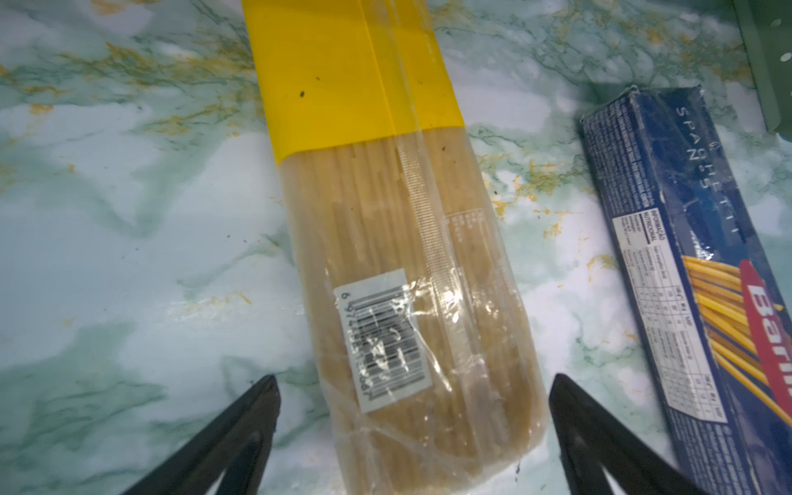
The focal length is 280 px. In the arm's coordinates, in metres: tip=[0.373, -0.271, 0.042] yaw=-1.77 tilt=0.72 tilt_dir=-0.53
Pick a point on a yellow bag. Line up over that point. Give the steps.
Yellow bag: at (385, 206)
Going straight down, the gripper lands at: (411, 389)
Offset right in the picture ≈ -0.010 m
Offset up in the picture ≈ 0.059 m
Picture right, in the arm's axes = (cos(yaw), sin(yaw)) = (cos(-1.77), sin(-1.77)) = (-0.198, -0.980)
Picture up, in the arm's axes = (-sin(yaw), cos(yaw)) = (0.980, -0.198)
Move = offset right * picture right + offset up * picture up = -0.010 * (-0.198, -0.980) + 0.059 * (0.980, -0.198) = (0.060, -0.002) m
Goal = tip + move = (0.373, -0.271) + (0.060, -0.002) = (0.433, -0.273) m
Distance to move = sqrt(0.060^2 + (-0.002)^2) = 0.060 m
Already lined up (within 0.02 m)? 0.060 >= 0.02, so no
